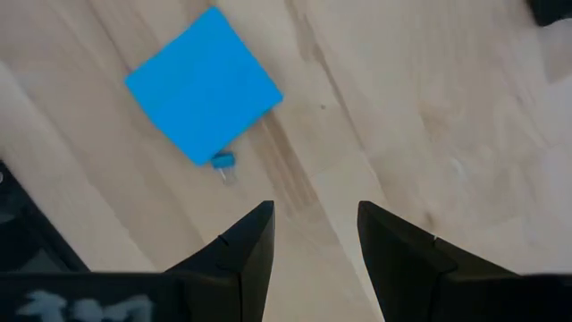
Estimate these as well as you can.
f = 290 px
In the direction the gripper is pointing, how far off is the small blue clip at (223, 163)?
about 0.101 m
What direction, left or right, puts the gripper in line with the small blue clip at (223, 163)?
left
